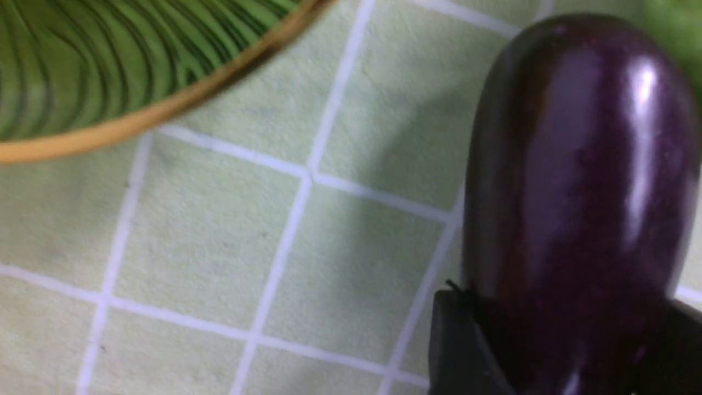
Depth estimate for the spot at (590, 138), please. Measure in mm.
It's about 86 millimeters away.

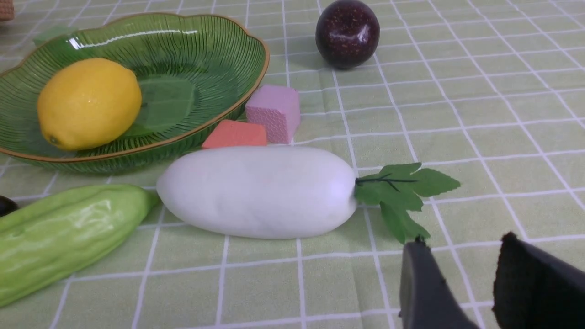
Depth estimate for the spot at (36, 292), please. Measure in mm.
It's about 255 millimeters away.

